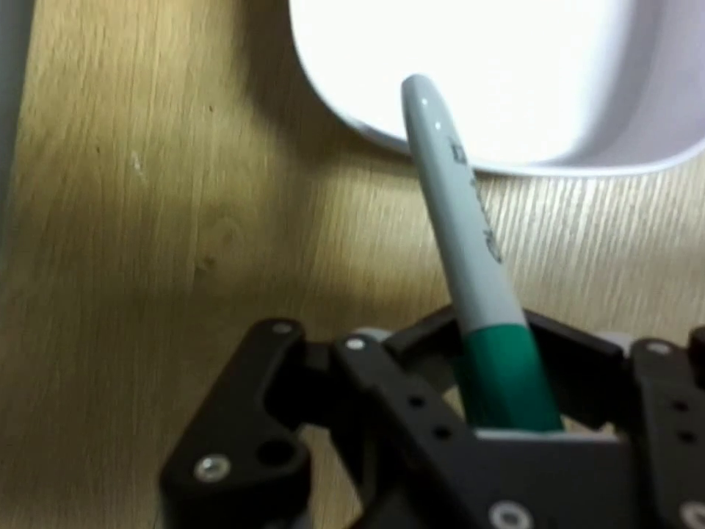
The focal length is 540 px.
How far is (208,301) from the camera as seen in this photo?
253mm

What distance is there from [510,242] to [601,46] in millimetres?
102

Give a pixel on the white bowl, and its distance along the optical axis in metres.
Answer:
(696, 95), 0.213 metres

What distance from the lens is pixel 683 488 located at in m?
0.072

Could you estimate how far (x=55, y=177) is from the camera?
247mm

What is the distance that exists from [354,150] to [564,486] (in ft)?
0.635

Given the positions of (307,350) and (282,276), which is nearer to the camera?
(307,350)

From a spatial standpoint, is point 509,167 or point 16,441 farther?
point 16,441

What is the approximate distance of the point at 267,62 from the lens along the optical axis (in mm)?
247

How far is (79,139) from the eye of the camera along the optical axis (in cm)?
24.6

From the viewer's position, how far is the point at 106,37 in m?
0.244

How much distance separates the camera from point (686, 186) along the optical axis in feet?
0.849

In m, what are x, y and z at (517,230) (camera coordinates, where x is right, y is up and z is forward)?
(0.079, 0.016, 0.257)

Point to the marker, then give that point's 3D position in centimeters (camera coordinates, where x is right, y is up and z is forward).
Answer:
[464,221], at (3.0, 1.2, 14.5)

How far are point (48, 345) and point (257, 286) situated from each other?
9.9cm

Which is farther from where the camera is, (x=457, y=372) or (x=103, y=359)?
(x=103, y=359)

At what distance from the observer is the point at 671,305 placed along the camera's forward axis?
10.34 inches

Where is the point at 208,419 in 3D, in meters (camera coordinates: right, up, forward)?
(-0.025, -0.027, 0.096)
